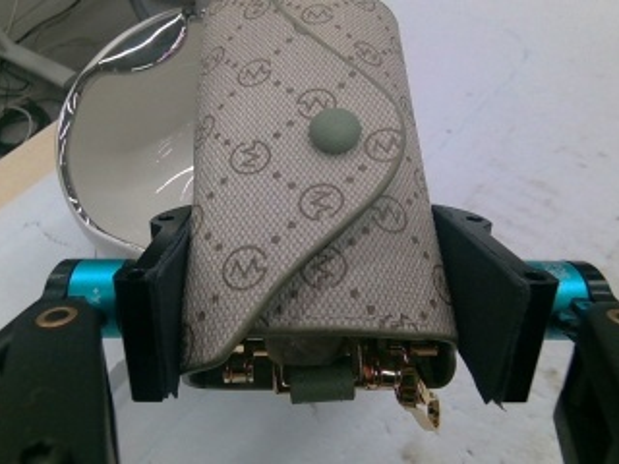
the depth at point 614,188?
Approximately 9.9 inches.
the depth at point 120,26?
Approximately 61.4 inches.
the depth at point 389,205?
Approximately 3.5 inches.
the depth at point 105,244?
Approximately 6.2 inches.
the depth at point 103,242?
Approximately 6.2 inches.
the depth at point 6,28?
Approximately 64.2 inches.
